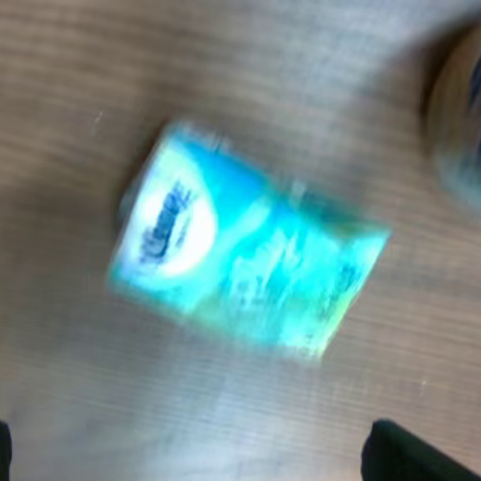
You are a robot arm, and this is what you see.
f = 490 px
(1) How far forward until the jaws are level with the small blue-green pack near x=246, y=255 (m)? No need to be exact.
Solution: roughly 0.06 m
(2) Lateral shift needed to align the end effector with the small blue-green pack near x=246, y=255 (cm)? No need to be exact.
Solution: right 2 cm
